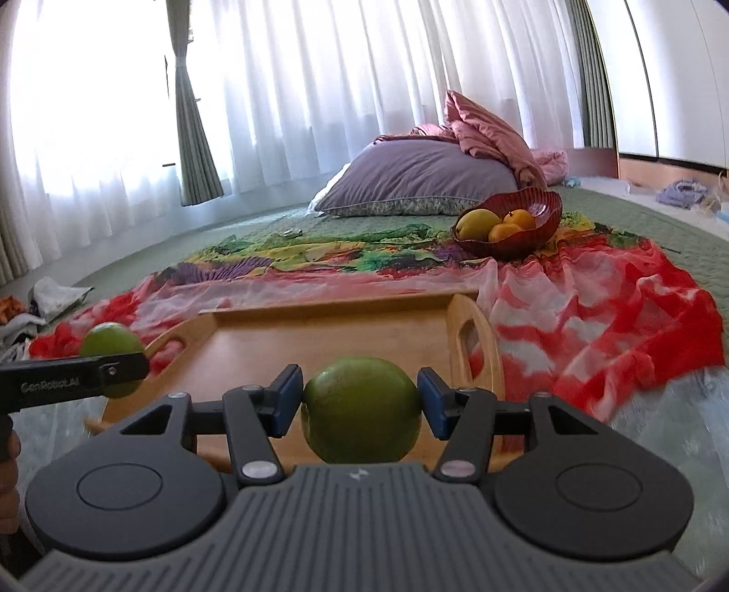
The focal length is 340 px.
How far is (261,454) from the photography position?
62mm

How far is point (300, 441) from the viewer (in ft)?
0.770

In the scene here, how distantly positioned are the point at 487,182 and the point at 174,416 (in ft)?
3.210

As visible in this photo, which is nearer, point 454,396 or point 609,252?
point 454,396

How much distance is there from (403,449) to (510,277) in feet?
1.188

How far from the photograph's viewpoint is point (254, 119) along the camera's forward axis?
5.441 ft

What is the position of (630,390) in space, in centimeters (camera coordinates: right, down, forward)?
(21.5, 8.0, 19.8)

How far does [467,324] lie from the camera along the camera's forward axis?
31.5cm

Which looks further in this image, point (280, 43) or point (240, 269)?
point (280, 43)

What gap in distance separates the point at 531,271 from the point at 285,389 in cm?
42.5

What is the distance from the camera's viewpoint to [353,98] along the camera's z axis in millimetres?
1559

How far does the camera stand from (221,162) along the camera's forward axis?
1.784 m

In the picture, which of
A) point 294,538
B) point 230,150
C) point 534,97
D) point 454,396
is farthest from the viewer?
point 230,150

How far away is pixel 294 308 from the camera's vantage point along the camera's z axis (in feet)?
1.402

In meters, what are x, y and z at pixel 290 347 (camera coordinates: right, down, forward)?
(-0.076, 0.063, 0.366)

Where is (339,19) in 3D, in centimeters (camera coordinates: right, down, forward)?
(-11.0, -142.4, 137.1)

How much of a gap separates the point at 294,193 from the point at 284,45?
0.870 m

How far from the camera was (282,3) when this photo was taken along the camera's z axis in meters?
1.356

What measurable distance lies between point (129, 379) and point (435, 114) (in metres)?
1.710

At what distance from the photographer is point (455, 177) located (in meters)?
0.925

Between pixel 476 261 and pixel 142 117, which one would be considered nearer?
pixel 476 261

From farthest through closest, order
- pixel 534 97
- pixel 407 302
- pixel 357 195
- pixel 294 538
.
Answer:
pixel 534 97
pixel 357 195
pixel 407 302
pixel 294 538

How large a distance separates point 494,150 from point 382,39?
0.986 metres
